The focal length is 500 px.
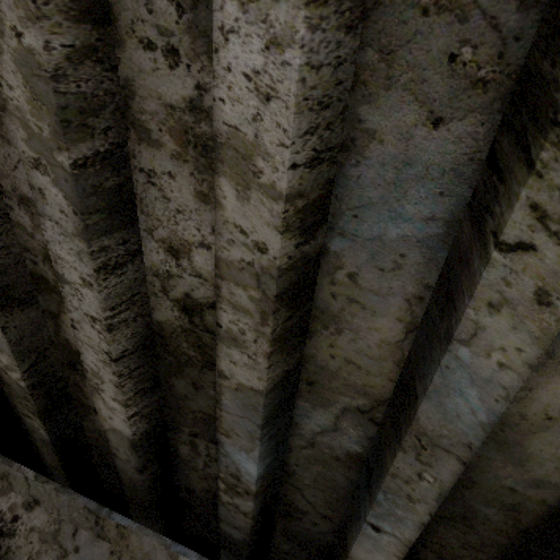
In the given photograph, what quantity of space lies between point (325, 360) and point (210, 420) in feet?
2.16

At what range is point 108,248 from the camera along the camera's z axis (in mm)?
1349

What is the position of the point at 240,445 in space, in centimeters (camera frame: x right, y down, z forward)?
(-14, 55, 162)

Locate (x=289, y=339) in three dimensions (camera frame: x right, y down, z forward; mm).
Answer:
(14, 166, 1359)

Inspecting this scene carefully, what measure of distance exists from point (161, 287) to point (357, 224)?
2.15ft

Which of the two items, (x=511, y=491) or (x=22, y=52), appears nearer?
(x=22, y=52)

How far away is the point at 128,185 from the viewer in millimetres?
1318

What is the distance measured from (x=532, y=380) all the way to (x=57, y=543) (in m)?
1.92

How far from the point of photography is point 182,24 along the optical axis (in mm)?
1048

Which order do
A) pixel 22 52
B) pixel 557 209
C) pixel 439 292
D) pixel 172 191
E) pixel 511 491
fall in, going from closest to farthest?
pixel 557 209
pixel 22 52
pixel 439 292
pixel 172 191
pixel 511 491

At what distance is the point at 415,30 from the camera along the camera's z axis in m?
0.94

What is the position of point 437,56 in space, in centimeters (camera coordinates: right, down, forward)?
(25, -37, 95)

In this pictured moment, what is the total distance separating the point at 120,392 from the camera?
1.69 meters

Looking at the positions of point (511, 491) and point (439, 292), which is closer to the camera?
point (439, 292)

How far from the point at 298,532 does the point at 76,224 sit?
1.70 meters

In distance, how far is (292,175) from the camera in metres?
0.99

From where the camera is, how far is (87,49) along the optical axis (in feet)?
3.50

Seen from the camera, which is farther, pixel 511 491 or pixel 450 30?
pixel 511 491

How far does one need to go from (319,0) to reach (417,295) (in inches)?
26.5

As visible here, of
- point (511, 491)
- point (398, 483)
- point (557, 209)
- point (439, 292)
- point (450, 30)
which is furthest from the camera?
point (511, 491)

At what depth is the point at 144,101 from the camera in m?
1.18

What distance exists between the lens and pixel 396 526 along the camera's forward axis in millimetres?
1566

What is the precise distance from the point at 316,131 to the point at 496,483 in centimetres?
117
